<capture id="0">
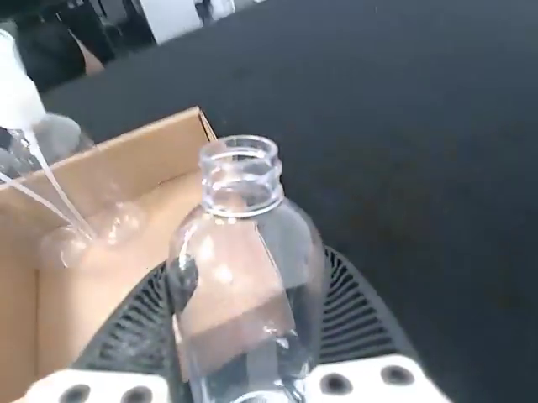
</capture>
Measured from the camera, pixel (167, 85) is 13.9 inches away.
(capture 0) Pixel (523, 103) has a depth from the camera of 10.4 inches.
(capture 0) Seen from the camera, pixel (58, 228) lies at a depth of 10.4 inches.
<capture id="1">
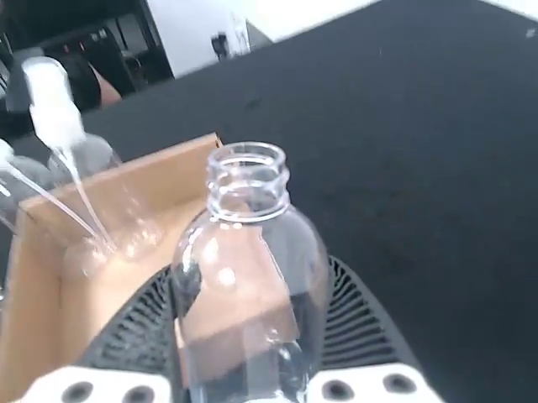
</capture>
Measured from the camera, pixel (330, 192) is 11.1 inches away.
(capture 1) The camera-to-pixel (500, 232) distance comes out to 9.4 inches.
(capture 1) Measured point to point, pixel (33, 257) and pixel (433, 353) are 9.9 inches apart.
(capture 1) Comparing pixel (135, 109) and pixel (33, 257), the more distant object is pixel (135, 109).
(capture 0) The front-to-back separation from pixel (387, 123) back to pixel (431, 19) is 2.3 inches.
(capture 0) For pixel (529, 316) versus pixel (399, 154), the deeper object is pixel (399, 154).
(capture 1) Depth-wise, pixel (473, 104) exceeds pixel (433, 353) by 4.0 inches.
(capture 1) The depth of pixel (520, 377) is 7.5 inches.
